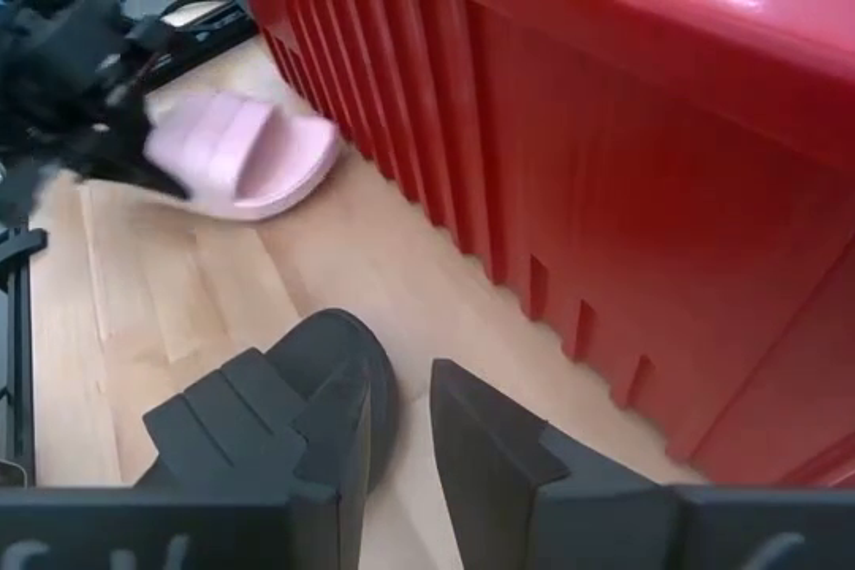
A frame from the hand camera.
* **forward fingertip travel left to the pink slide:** 29.1 cm
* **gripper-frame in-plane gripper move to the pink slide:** 9.0 cm left and 1.4 cm up
